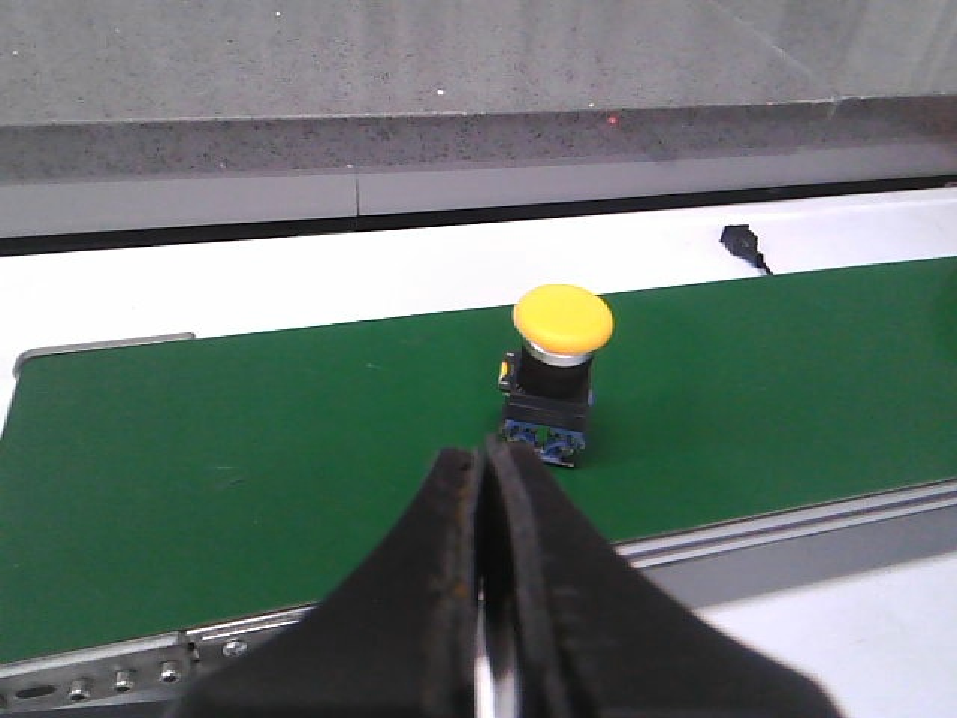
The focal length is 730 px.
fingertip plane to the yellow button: 17.3 cm
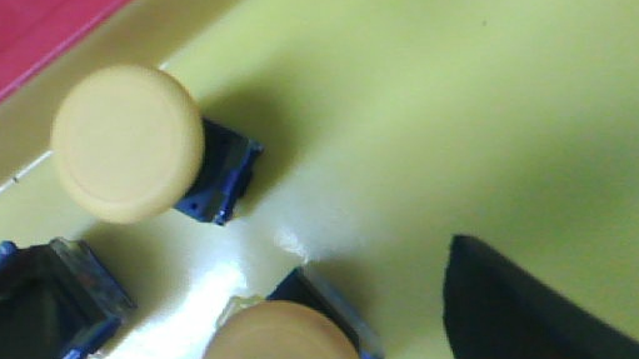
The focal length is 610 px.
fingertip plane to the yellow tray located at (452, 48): 10.3 cm
